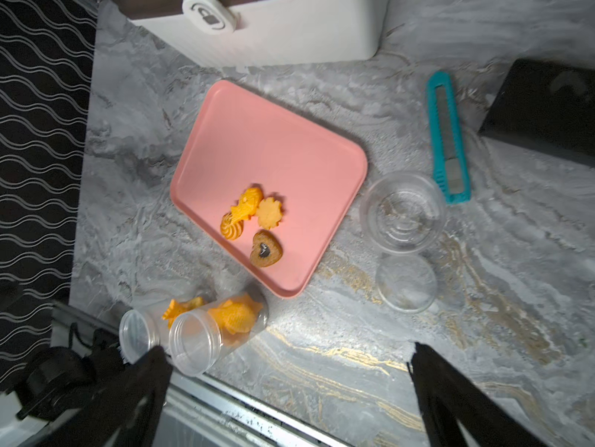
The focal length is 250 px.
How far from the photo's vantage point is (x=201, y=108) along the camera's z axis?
1.409 feet

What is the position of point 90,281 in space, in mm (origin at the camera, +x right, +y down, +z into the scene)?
(-480, 124, 570)

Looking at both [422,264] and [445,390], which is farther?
[422,264]

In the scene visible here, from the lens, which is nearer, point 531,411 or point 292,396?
point 531,411

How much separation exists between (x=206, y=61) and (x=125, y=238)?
372mm

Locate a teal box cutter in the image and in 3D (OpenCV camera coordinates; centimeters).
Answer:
(448, 138), at (16.8, -8.8, 28.1)

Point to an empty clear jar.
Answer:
(402, 211)

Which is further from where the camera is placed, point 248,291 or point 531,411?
point 248,291

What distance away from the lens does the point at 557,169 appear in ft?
0.819

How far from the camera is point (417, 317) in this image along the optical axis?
0.967 ft

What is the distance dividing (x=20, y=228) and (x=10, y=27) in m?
0.413

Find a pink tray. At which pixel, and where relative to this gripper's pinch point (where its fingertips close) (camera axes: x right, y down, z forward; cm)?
(254, 135), offset (-6.7, -17.9, 29.7)

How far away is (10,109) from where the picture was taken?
532mm

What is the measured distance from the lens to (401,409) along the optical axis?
29.9cm

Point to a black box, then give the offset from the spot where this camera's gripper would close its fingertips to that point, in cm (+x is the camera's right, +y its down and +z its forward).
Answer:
(572, 115), offset (24.9, -13.9, 13.2)

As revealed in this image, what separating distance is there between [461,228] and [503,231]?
0.119 ft

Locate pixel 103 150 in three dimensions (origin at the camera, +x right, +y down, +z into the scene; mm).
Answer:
(-452, -158, 568)

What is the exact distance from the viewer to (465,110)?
0.281 meters

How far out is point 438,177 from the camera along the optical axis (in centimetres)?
28.1

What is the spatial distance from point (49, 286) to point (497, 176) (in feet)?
3.070

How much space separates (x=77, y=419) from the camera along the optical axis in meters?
0.061
